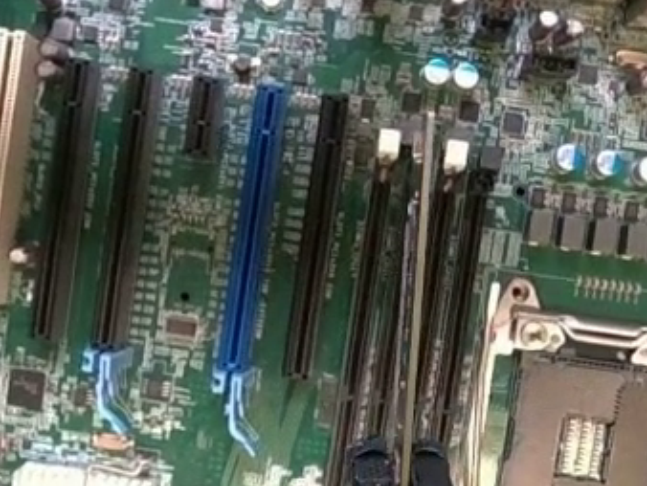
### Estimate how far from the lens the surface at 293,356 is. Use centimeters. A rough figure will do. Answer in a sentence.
Seen from the camera, the surface at 293,356 lies at a depth of 23 cm.

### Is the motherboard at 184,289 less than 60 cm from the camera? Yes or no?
Yes.

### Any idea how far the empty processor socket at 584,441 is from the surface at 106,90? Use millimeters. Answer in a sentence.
The actual distance between the empty processor socket at 584,441 and the surface at 106,90 is close to 193 mm.

